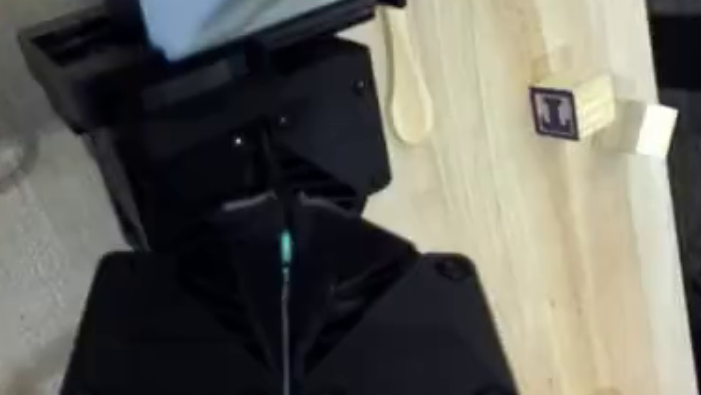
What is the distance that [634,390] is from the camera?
1.678 ft

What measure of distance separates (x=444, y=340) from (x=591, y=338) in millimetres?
359

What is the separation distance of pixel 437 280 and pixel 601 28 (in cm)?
30.0

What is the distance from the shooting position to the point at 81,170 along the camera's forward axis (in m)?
0.258

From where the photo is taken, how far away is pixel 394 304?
0.154 m

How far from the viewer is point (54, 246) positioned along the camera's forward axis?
0.849 feet

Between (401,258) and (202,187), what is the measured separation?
6.2cm

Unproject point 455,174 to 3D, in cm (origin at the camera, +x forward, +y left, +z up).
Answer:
(37.0, -5.5, 1.3)

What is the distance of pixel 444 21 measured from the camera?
34.3 centimetres

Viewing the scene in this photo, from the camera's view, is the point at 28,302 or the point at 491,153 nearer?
the point at 28,302

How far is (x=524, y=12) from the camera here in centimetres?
37.2

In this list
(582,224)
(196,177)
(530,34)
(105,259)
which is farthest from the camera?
(582,224)

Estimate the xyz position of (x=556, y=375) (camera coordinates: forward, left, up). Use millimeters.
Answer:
(457, -130, -114)

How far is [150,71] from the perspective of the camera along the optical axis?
162mm

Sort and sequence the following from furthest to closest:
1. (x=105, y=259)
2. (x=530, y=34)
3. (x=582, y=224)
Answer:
(x=582, y=224)
(x=530, y=34)
(x=105, y=259)

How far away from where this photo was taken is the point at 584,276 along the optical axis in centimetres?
45.0

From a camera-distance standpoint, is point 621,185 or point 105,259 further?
point 621,185

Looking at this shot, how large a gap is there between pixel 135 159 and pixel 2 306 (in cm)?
12.0

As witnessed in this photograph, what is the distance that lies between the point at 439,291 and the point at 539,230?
0.901 feet

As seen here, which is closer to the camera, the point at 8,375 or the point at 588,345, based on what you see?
the point at 8,375

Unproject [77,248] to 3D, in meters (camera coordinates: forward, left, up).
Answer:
(0.264, 0.109, -0.021)

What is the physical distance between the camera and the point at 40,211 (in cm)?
25.3

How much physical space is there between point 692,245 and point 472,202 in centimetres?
200.2
